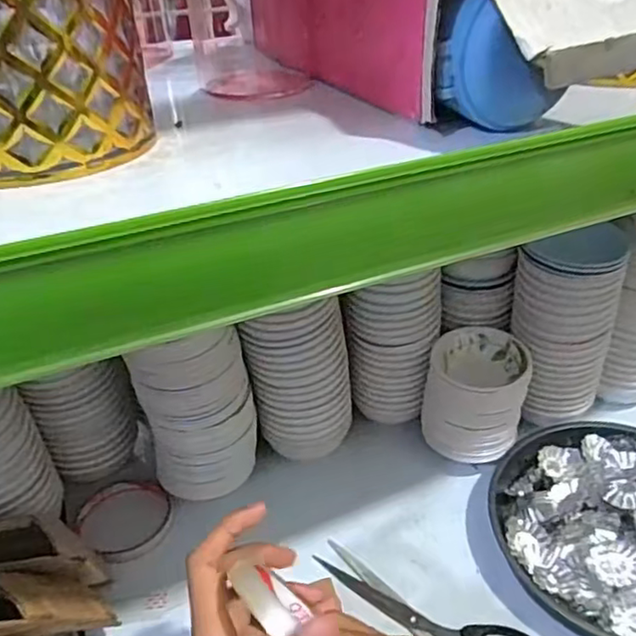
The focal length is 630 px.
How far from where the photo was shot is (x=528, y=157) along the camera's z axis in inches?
10.44

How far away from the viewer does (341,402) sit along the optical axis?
0.581 m

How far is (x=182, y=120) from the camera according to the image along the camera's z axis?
311 mm

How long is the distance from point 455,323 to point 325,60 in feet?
1.024

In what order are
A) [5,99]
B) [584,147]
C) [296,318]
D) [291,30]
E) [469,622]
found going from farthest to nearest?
[296,318] > [469,622] > [291,30] > [584,147] > [5,99]

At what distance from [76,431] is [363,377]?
0.257 metres

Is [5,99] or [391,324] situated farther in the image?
[391,324]

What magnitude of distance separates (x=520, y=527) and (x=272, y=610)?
10.56 inches

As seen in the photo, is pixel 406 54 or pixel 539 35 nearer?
pixel 539 35

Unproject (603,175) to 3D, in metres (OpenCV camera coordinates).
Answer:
(0.132, -0.065, 0.288)

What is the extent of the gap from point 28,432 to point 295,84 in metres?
0.345

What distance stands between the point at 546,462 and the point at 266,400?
0.829 feet

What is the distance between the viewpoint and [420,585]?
1.579 feet

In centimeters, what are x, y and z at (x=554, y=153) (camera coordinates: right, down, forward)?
(10.3, -7.1, 27.3)

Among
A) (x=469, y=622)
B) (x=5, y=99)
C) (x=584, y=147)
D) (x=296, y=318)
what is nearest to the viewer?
(x=5, y=99)

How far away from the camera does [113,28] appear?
24.5cm

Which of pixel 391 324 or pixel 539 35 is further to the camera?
pixel 391 324

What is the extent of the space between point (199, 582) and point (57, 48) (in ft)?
0.819

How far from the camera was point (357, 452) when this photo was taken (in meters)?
0.601

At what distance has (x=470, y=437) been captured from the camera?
56.1cm

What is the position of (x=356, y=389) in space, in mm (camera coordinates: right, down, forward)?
(37, 69, 594)

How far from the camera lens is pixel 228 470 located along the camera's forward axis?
0.535 m

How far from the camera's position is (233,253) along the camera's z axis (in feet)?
0.724
